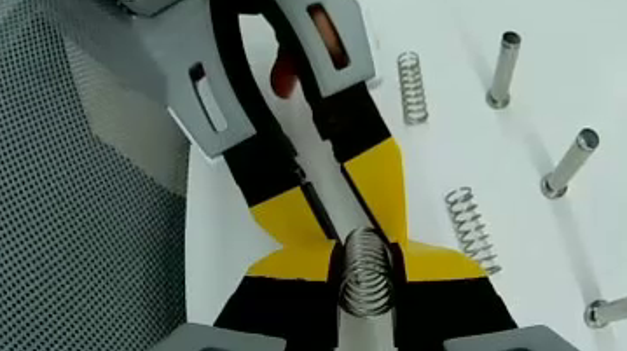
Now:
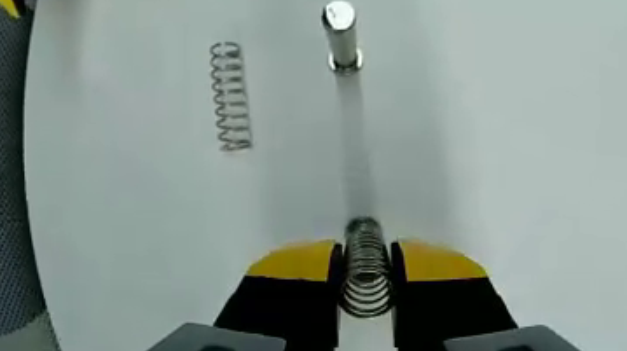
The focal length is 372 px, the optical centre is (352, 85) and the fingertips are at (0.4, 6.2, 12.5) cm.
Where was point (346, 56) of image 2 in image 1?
[559, 181]
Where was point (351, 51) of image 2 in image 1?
[568, 174]
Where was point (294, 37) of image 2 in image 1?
[507, 176]
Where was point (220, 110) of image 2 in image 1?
[469, 247]
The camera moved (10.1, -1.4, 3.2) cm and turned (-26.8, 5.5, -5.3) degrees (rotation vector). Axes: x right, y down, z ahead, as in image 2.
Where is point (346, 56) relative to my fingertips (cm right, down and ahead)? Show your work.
Same point in image 1: (559, 181)
Lens distortion: too large to triangulate
Depth by eye ≈ 16.1 cm
Right of the camera = (x - centre x) · depth / focal length = (346 - 352) · 16.1 / 372 = -0.3 cm
Down from the camera = (y - centre y) · depth / focal length = (56 - 85) · 16.1 / 372 = -1.3 cm
Offset = (right, down, depth) - fingertips = (-0.3, -1.3, 16.1) - (0.4, 6.2, 12.5) = (-0.7, -7.5, 3.6) cm
Is that point where the fingertips would close? no
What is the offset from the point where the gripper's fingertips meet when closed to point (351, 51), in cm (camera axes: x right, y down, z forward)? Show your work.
Same point in image 1: (568, 174)
Lens distortion: too large to triangulate
Depth by eye ≈ 15.8 cm
Right of the camera = (x - centre x) · depth / focal length = (351 - 352) · 15.8 / 372 = 0.0 cm
Down from the camera = (y - centre y) · depth / focal length = (51 - 85) · 15.8 / 372 = -1.4 cm
Offset = (right, down, depth) - fingertips = (0.0, -1.4, 15.8) - (0.4, 6.2, 12.5) = (-0.4, -7.6, 3.3) cm
Is that point where the fingertips would close? no
